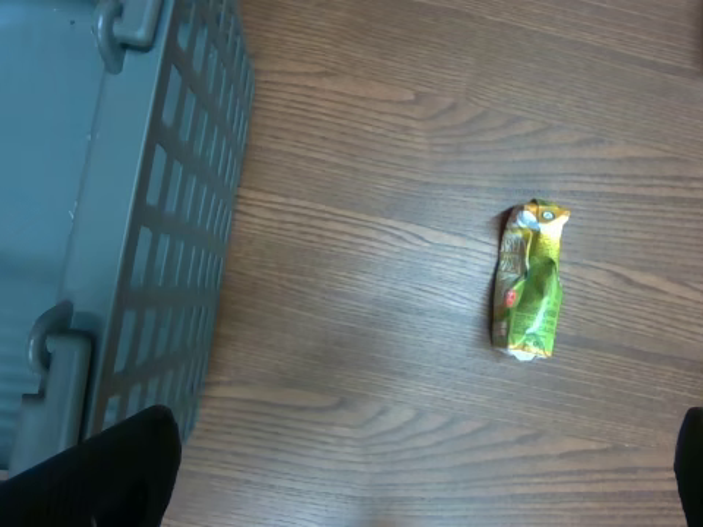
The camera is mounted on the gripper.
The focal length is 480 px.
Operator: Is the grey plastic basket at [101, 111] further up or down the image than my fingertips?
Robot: The grey plastic basket at [101, 111] is further up in the image.
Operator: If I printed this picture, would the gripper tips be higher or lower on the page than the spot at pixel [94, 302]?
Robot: In the picture, the gripper tips appear lower than the spot at pixel [94, 302].
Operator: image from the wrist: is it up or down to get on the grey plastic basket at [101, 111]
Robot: It has to go up to point at the grey plastic basket.
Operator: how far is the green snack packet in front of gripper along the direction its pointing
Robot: 27.4 cm along the approach axis.
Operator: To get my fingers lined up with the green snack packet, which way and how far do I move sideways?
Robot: Approximately 8.7 cm right.
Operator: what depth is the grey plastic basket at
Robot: Around 17.7 cm.
